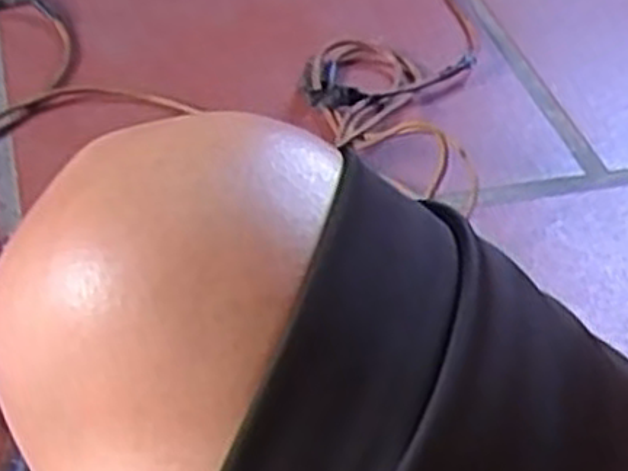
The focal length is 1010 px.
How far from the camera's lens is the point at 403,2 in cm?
111.3

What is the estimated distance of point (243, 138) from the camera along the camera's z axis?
239mm

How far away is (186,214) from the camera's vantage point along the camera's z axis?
21.9 centimetres

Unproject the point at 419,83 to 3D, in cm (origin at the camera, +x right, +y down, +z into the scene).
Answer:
(10.7, -15.4, 102.7)

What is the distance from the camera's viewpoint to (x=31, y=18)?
40.58 inches

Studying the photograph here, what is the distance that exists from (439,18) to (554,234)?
34.5 cm

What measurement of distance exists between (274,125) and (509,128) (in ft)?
2.44

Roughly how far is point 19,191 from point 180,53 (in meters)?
0.27

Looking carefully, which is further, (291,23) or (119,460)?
(291,23)

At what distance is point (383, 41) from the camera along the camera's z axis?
109.1cm

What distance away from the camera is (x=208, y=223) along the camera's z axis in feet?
0.72

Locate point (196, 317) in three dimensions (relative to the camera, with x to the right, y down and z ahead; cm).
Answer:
(-2.5, 1.7, 21.5)

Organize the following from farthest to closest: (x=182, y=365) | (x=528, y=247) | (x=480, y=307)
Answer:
(x=528, y=247) > (x=480, y=307) > (x=182, y=365)

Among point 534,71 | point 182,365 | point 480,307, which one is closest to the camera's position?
point 182,365

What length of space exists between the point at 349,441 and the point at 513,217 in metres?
0.69

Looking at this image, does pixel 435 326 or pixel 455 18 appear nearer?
pixel 435 326

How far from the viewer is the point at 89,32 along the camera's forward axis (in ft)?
3.36

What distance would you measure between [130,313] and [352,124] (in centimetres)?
72.5

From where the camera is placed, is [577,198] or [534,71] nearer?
[577,198]

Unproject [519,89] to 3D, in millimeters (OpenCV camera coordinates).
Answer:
(205, -146, 1011)

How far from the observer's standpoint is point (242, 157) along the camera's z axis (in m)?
0.23

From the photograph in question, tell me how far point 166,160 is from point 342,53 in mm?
809

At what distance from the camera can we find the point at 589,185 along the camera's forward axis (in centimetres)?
92.3
